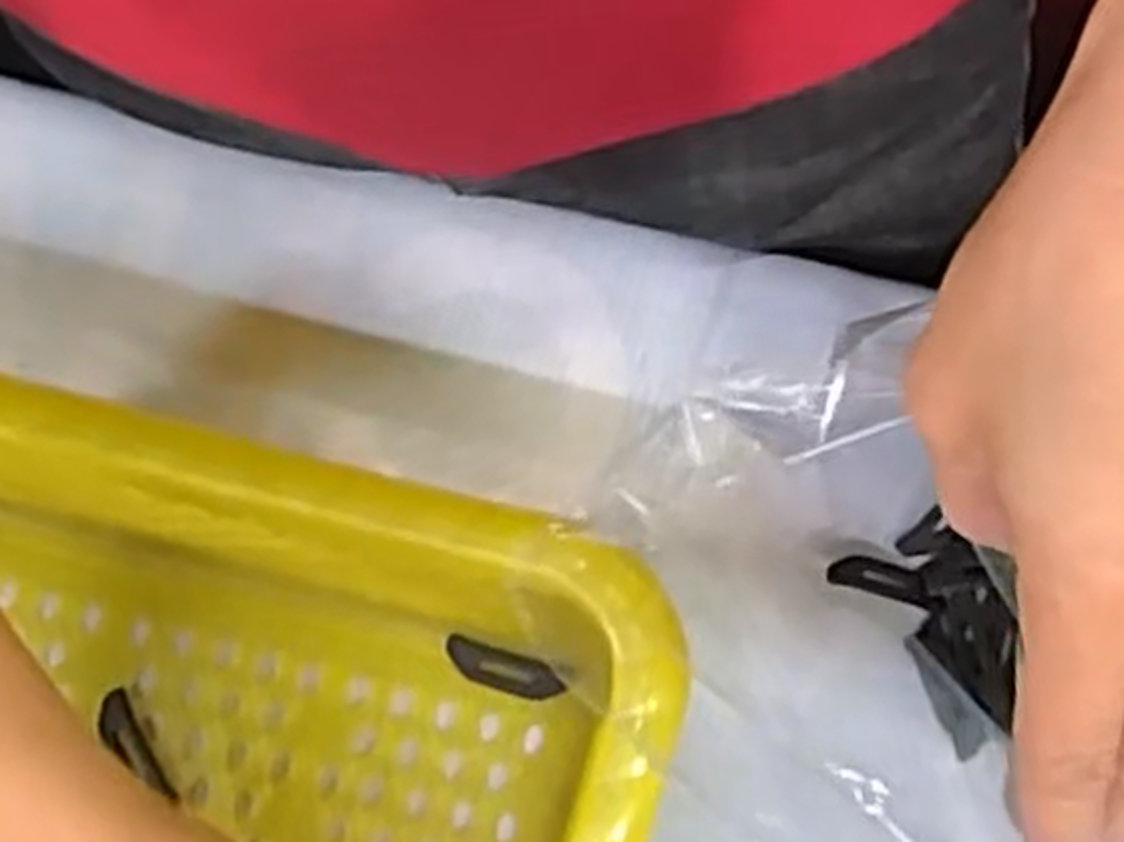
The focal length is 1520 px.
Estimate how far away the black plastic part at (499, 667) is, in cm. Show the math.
Endpoints: (444, 649), (569, 689)
Real span ≈ 3.5 cm
Apparent span = √((569 − 444)² + (689 − 649)²) = 131 px
Distance from the camera = focal length × real span ÷ apparent span = 1520 × 3.5 ÷ 131 = 40.6 cm
